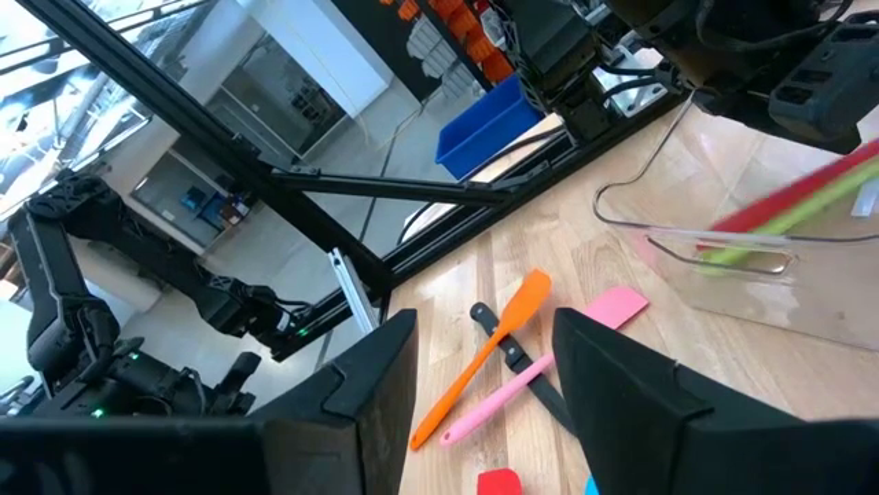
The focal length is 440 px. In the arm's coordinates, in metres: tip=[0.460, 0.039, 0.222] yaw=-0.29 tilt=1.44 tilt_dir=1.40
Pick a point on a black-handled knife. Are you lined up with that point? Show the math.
Black-handled knife: pixel (517, 359)
Spot straight below the gripper: below the picture
Offset right in the picture ~ -0.099 m
Offset up in the picture ~ 0.202 m
Picture right, in the arm's axes = (cos(yaw), sin(yaw)) = (cos(-0.29), sin(-0.29)) = (0.958, -0.286)
Picture up, in the arm's axes = (-sin(yaw), cos(yaw)) = (0.286, 0.958)
Move = offset right * picture right + offset up * picture up = -0.099 * (0.958, -0.286) + 0.202 * (0.286, 0.958) = (-0.037, 0.222) m
Goal = tip + move = (0.460, 0.039) + (-0.037, 0.222) = (0.423, 0.261) m
Distance to move = sqrt((-0.037)**2 + 0.222**2) = 0.225 m
Lined up (within 0.02 m)? 0.225 >= 0.02, so no
